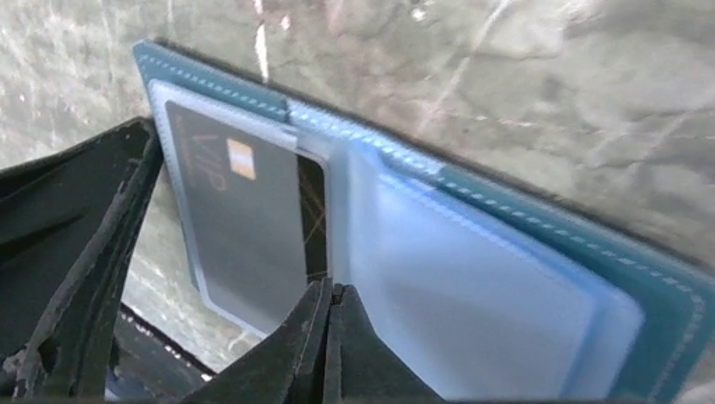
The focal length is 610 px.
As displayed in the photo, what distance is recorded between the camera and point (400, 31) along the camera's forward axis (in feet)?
0.400

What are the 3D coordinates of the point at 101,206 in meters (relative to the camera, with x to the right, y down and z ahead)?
(-0.076, 0.001, 0.180)

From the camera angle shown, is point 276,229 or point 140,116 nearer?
point 276,229

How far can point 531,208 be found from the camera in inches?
4.81

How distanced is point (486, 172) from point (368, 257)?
0.044 metres

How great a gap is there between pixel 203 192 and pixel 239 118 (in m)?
0.040

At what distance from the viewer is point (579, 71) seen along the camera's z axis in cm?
10.4

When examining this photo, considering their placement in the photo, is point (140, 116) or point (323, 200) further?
point (140, 116)

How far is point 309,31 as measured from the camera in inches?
5.38

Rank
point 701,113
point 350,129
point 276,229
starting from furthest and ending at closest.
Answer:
1. point 276,229
2. point 350,129
3. point 701,113

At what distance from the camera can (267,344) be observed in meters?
0.100

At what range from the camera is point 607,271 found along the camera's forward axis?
118 millimetres

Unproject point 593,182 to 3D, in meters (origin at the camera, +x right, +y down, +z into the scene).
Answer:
(0.044, -0.004, 0.113)

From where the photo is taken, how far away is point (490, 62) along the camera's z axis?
0.113 m

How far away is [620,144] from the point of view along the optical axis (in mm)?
106

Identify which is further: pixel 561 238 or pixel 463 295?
pixel 463 295

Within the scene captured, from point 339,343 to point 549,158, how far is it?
5.3cm

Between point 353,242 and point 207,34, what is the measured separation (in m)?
0.066

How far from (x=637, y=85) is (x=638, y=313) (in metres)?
0.045

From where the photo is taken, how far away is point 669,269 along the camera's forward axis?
0.110 metres

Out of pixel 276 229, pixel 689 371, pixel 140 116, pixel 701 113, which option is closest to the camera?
pixel 701 113

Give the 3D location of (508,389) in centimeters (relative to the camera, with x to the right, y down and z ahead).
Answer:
(3.7, 4.7, 14.9)
